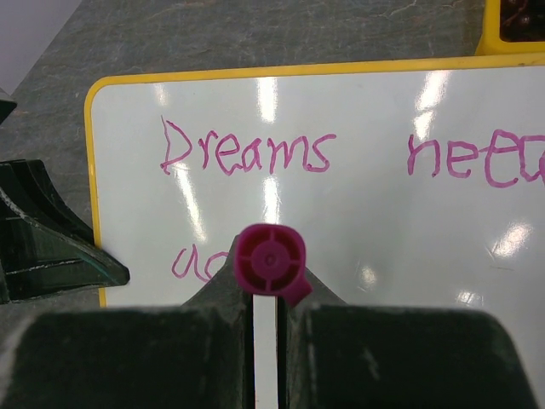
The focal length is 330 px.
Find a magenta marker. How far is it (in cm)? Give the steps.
Position in the image: (269, 250)
Opposite edges: (234, 265), (305, 265)
Apparent size = 305 - 234 = 71 px
Real size ≈ 1.4 cm
Distance = focal length × real size / apparent size = 330 × 1.4 / 71 = 6.5 cm
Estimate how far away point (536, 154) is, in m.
0.162
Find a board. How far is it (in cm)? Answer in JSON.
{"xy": [404, 166], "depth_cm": 18.2}
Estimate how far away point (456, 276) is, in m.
0.182
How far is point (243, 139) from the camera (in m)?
0.210
